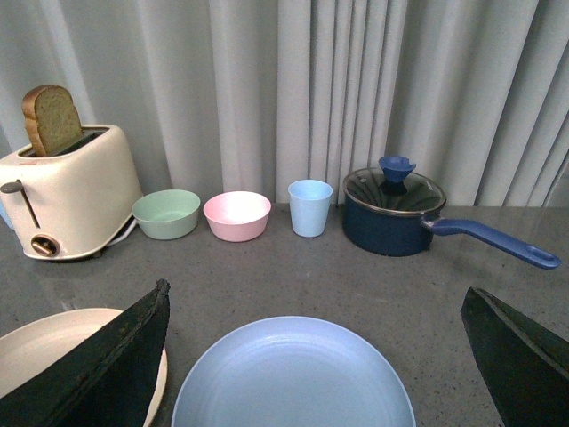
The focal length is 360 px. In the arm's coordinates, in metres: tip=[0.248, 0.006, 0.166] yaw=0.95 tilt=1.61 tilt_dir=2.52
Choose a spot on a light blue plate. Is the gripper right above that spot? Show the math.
Light blue plate: pixel (292, 374)
Where the gripper would land: below the picture
Error right in the picture ≈ -0.006 m
Error up in the picture ≈ 0.184 m
Picture right, in the arm's axes = (cos(yaw), sin(yaw)) = (cos(0.95), sin(0.95)) = (0.582, 0.813)
Picture up, in the arm's axes = (-sin(yaw), cos(yaw)) = (-0.813, 0.582)
Move = error right × picture right + error up × picture up = -0.006 × (0.582, 0.813) + 0.184 × (-0.813, 0.582) = (-0.153, 0.102) m
Goal = tip + move = (0.248, 0.006) + (-0.153, 0.102) = (0.095, 0.108) m
Length of the move = √((-0.153)² + 0.102²) = 0.184 m
Lined up (within 0.02 m)? 0.184 ≥ 0.02, so no
